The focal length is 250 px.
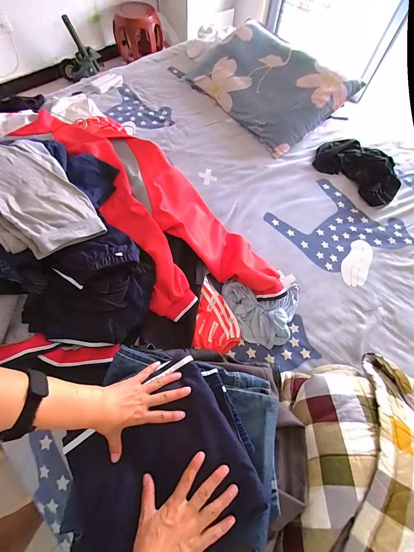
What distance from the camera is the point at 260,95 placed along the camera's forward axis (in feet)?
3.33

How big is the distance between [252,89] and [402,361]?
3.616ft

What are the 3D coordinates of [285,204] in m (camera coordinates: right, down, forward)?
(0.277, -0.252, 0.880)

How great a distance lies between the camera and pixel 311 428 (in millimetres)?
499

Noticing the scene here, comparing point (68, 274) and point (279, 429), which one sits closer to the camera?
point (279, 429)

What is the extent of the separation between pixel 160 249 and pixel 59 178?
0.944 feet

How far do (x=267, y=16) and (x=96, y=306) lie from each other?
8.402ft

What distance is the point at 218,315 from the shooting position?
691 millimetres

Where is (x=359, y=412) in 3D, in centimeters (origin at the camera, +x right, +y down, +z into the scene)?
(29.6, 26.5, 48.7)

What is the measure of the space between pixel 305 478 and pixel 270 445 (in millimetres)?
80

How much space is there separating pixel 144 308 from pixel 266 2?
249.0 cm

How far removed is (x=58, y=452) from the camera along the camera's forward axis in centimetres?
55.3

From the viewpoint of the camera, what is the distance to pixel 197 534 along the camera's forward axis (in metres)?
0.36

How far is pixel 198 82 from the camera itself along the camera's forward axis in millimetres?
1104

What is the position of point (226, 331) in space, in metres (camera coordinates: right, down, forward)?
(0.052, 0.146, 0.664)

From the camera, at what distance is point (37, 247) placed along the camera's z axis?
529 millimetres

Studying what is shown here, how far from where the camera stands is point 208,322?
0.68m

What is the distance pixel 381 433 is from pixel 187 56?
5.257 ft

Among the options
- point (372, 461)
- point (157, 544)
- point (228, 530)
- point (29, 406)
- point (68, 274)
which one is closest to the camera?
point (29, 406)

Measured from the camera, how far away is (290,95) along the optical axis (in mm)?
962

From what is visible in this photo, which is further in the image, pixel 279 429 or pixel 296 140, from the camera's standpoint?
pixel 296 140

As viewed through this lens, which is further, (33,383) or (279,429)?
(279,429)

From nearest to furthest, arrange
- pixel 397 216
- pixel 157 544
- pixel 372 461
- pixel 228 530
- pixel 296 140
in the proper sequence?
pixel 157 544
pixel 228 530
pixel 372 461
pixel 397 216
pixel 296 140
